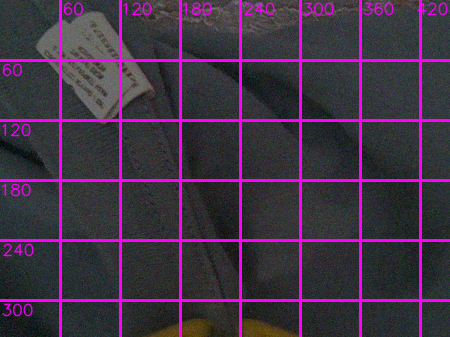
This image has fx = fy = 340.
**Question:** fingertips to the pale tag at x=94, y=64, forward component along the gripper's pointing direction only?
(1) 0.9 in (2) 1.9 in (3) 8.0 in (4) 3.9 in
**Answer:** (1)

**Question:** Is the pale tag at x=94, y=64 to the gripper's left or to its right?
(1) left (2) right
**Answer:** (1)

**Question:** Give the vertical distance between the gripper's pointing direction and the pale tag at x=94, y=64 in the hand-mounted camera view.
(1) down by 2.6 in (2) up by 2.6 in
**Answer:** (2)

